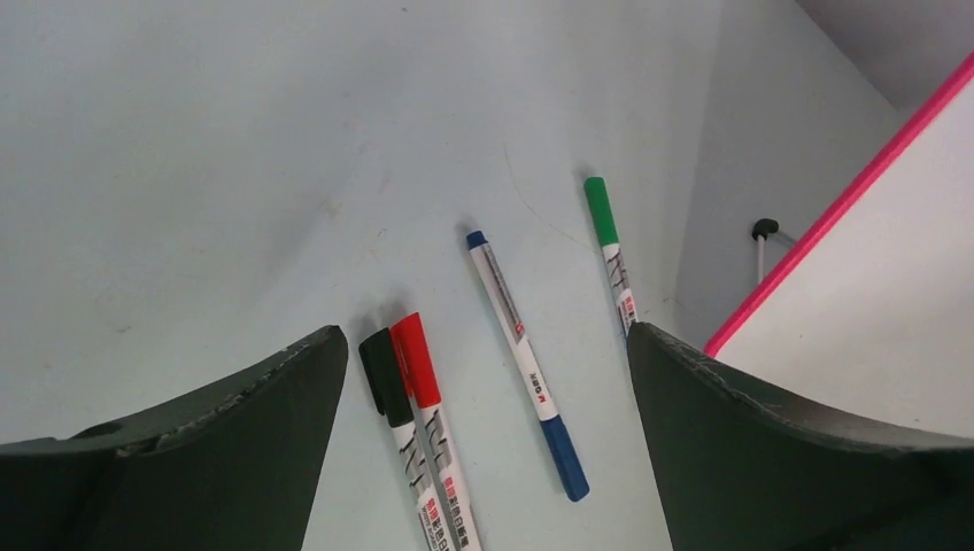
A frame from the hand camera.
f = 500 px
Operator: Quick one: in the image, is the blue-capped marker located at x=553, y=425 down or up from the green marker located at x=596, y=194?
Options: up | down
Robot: down
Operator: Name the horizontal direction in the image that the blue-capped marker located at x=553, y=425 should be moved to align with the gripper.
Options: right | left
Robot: left
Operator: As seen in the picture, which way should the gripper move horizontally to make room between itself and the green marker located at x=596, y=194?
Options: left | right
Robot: left
